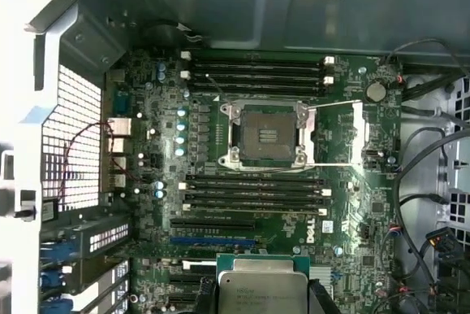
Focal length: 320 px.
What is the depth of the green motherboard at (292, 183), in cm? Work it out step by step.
Physical size: about 29.4 cm
Endpoints: (114, 186), (391, 182)
Apparent size = sqrt((391 - 114)^2 + (186 - 182)^2) = 277 px
Depth = focal length * physical size / apparent size = 320 * 29.4 / 277 = 34.0 cm
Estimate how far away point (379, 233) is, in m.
0.349
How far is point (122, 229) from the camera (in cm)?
32.3
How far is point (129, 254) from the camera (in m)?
0.319
